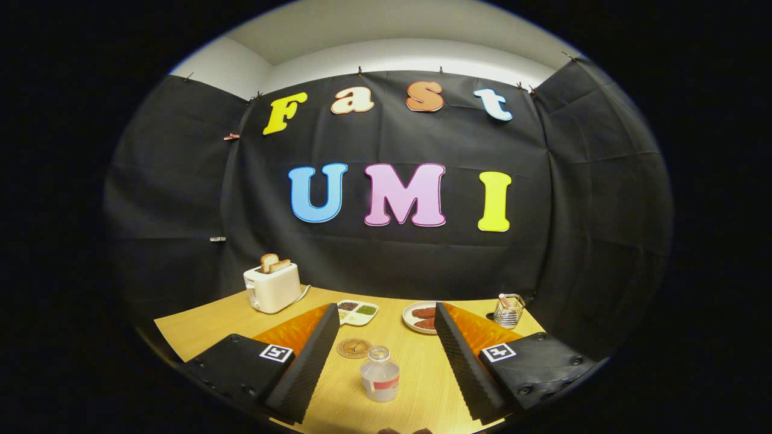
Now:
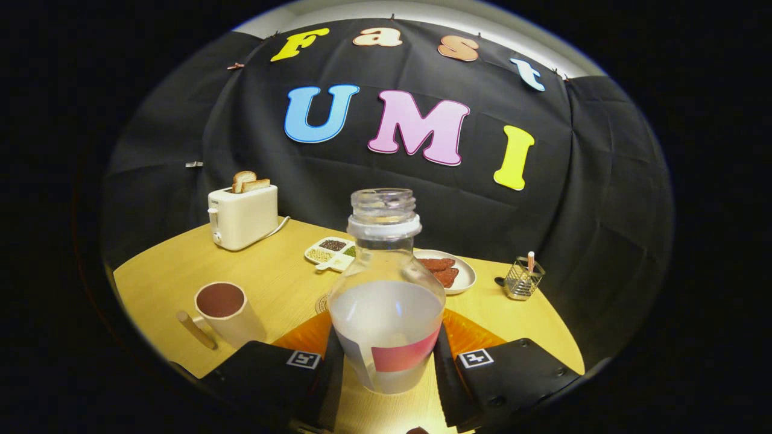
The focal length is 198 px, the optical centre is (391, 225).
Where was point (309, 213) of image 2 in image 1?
[325, 281]
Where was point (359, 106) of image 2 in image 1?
[350, 182]
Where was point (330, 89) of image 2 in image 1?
[323, 169]
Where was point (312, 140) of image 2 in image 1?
[318, 220]
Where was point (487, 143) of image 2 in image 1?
[466, 195]
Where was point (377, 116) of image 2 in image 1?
[368, 192]
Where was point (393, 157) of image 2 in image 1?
[387, 228]
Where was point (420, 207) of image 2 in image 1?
[417, 266]
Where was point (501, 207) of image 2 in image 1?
[491, 250]
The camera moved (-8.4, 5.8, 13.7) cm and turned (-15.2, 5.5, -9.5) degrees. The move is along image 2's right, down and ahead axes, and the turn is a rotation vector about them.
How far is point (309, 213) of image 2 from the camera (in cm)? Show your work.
In image 1: (325, 281)
Lens distortion: too large to triangulate
Depth ≈ 74.5 cm
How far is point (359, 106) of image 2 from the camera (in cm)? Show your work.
In image 1: (350, 182)
Lens distortion: too large to triangulate
Depth ≈ 60.3 cm
